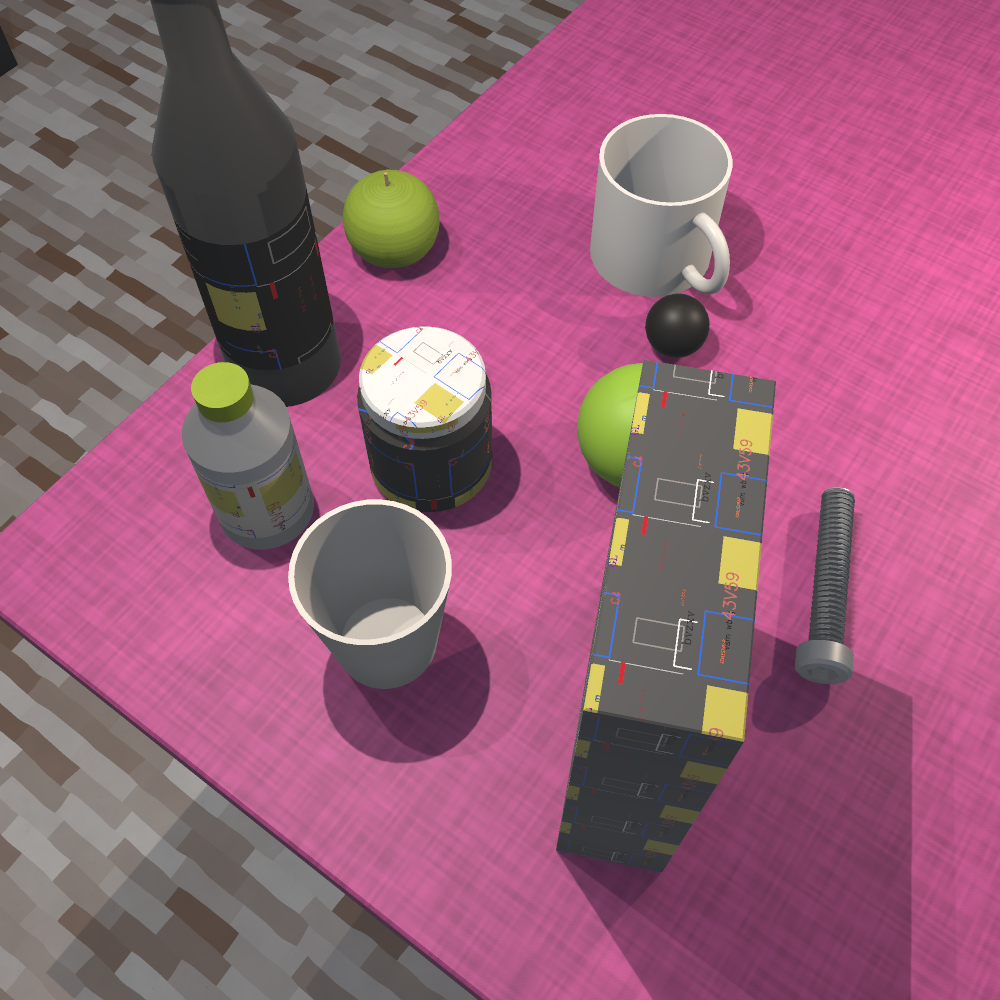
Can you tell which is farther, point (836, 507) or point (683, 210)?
point (683, 210)

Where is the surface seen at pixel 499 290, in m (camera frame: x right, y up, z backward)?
(0.000, 0.150, -0.754)

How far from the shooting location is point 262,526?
623 mm

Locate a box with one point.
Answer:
[672,617]

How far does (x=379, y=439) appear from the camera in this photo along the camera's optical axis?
1.967 feet

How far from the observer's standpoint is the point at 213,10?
0.489 m

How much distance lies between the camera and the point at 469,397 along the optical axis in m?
0.588

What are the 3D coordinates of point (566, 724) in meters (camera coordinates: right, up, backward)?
(0.037, -0.126, -0.590)

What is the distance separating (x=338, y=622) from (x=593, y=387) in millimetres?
207

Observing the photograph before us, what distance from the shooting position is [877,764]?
578mm

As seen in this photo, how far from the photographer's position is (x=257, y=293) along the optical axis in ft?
1.991

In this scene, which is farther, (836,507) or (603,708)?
(836,507)

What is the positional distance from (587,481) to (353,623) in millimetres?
173

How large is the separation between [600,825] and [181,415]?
39.0 centimetres

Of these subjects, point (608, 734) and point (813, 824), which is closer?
point (608, 734)

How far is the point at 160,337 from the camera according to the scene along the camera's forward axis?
1.736 m

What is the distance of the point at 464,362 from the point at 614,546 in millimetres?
230

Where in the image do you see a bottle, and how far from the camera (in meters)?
(247,458), 0.569 meters

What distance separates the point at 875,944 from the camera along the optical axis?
0.531 meters
